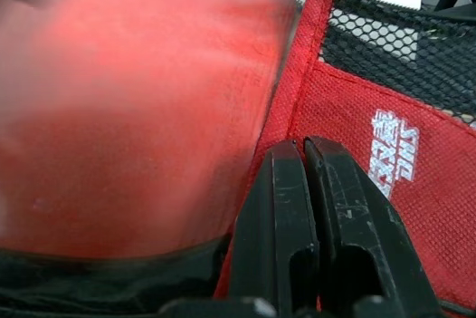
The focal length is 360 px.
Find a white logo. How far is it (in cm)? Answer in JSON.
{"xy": [395, 153], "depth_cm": 11.3}
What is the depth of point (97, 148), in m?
0.101
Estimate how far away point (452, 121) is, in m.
0.122
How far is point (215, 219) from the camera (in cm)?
9.6
